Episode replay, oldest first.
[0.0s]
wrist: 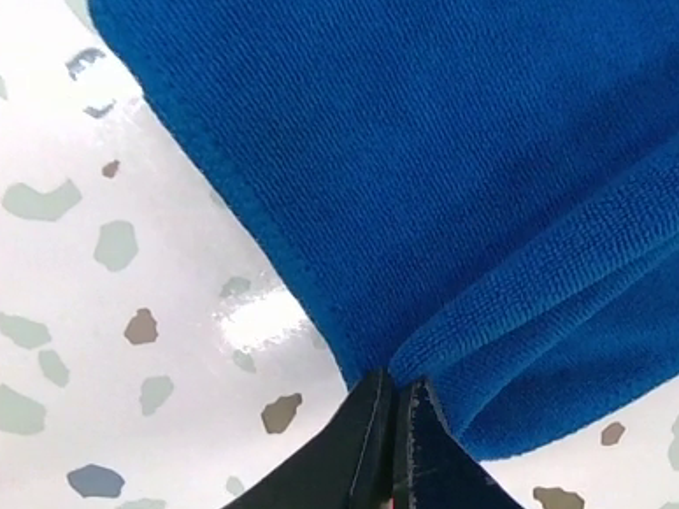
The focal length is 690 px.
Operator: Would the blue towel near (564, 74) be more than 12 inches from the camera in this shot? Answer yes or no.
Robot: no
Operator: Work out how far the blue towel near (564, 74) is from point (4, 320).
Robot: 6.3 inches
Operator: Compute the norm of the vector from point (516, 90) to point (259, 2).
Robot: 2.5 inches
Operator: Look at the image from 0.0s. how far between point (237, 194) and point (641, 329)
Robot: 4.3 inches
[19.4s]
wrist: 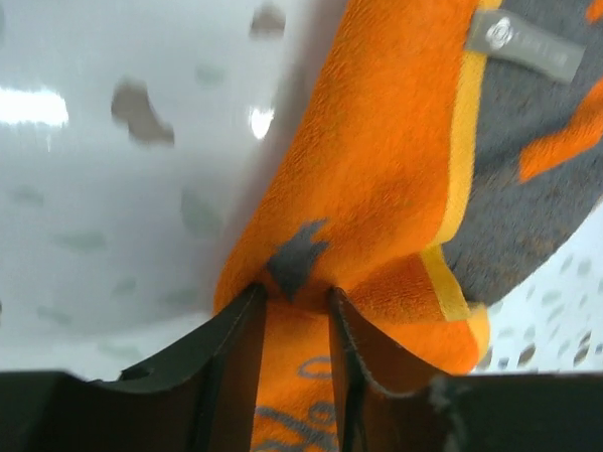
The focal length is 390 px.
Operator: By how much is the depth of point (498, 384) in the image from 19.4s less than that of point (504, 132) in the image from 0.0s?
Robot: 5.2 inches
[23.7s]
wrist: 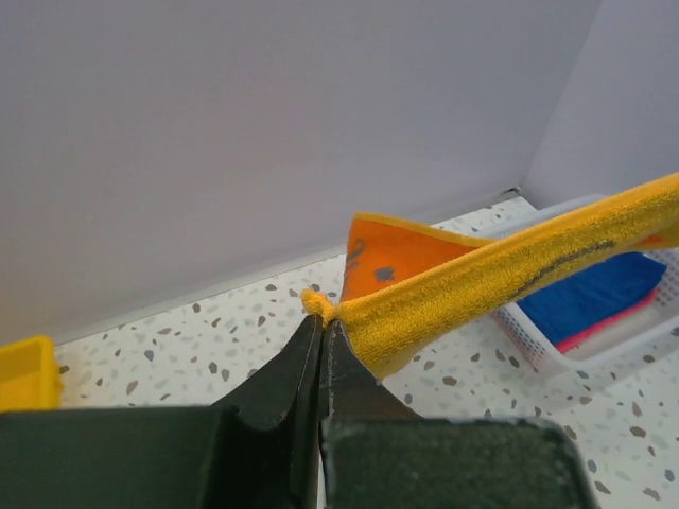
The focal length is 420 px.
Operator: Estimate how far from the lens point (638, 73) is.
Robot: 26.6 inches
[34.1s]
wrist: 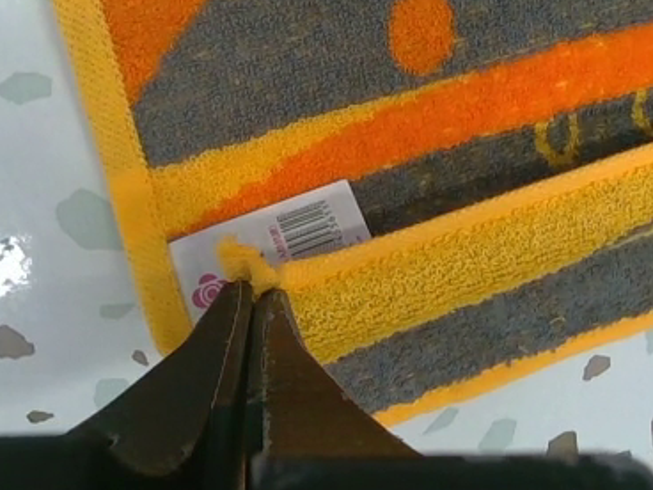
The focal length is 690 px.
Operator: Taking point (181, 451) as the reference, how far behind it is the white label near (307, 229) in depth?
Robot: 4.1 inches
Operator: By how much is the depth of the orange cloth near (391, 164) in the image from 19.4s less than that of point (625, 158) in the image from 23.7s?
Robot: 23.7 inches
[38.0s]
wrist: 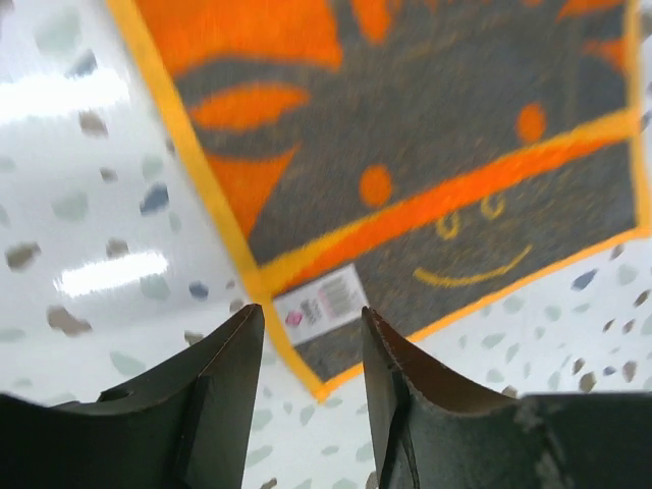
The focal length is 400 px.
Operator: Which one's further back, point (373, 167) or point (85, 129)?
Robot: point (373, 167)
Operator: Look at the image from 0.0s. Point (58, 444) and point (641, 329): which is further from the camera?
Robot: point (58, 444)
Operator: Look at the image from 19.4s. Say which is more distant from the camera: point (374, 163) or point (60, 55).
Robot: point (374, 163)
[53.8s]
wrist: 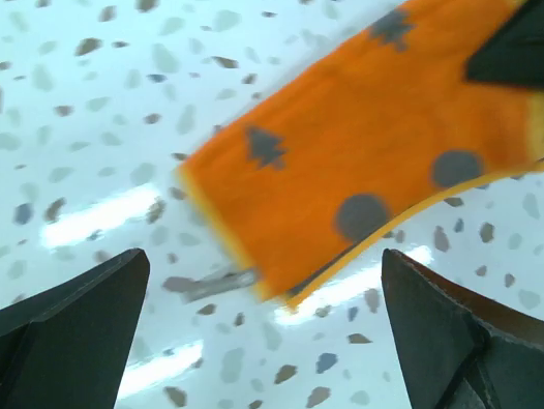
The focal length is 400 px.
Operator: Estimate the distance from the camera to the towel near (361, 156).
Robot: 11.3 inches
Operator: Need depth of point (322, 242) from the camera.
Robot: 11.6 inches
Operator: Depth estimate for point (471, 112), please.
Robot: 9.7 inches
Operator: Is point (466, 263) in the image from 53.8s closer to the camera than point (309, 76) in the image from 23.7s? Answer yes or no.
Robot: yes
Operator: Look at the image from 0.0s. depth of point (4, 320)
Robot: 7.7 inches
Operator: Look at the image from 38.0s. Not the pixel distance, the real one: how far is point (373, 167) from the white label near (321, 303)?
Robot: 3.0 inches
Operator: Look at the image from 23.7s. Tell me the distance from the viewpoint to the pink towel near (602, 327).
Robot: 26.4 inches
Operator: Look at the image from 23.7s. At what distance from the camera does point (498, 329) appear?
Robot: 27.0 inches
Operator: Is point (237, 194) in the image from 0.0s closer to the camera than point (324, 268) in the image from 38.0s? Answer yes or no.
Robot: yes
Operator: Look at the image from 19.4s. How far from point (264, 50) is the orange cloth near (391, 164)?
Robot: 2.2 inches
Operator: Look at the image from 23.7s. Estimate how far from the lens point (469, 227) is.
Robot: 33.6 inches
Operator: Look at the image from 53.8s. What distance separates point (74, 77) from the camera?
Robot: 12.0 inches
